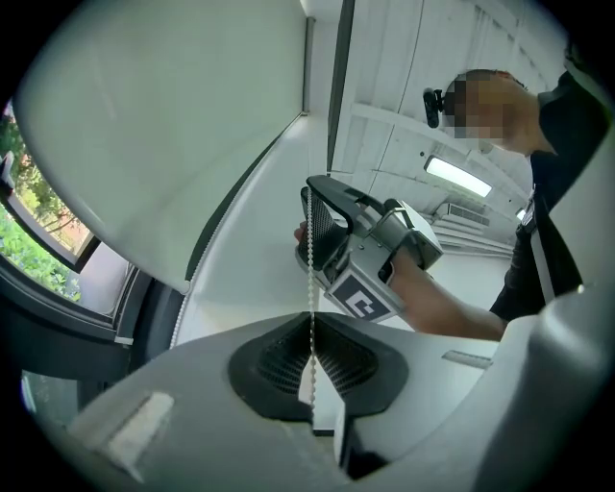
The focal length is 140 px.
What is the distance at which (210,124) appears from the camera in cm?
18.1

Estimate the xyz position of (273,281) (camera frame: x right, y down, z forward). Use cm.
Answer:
(-5.8, 6.3, 22.9)

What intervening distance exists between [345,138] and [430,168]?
34.77 inches

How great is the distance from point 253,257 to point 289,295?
0.097 metres

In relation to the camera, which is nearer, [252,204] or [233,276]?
[233,276]

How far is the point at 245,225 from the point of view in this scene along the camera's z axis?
291mm

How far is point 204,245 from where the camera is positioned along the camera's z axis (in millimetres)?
248

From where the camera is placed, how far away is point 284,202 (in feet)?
1.095

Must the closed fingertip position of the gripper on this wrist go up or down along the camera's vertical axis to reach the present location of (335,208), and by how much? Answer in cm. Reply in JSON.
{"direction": "up", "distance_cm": 9.4}

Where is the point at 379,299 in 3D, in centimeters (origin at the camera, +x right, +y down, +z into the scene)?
(5.5, 4.4, 10.3)

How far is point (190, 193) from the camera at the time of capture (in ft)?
0.613

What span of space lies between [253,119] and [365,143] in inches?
56.22

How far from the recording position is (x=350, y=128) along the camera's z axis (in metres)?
1.194

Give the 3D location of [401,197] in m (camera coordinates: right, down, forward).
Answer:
(1.272, -0.626, 1.764)

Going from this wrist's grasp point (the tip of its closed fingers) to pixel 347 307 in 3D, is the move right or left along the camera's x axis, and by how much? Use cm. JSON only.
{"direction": "right", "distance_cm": 2.8}

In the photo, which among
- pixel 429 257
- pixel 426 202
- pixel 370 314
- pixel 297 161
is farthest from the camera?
pixel 426 202

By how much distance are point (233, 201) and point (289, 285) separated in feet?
0.828

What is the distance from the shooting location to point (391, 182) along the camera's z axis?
161.2cm

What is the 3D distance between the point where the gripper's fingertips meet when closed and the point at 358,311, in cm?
3.9

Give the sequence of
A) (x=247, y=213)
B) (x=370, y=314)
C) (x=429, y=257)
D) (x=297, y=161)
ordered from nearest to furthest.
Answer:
(x=370, y=314)
(x=429, y=257)
(x=247, y=213)
(x=297, y=161)

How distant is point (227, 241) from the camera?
0.267 metres

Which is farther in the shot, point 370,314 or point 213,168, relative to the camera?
point 213,168

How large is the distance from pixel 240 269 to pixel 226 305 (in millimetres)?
64

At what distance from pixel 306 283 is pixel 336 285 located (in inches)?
4.26

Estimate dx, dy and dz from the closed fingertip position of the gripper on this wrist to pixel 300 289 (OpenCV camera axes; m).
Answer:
(-0.022, 0.021, 0.112)

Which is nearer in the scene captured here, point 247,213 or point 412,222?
point 412,222

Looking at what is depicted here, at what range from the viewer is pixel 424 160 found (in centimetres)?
129.0
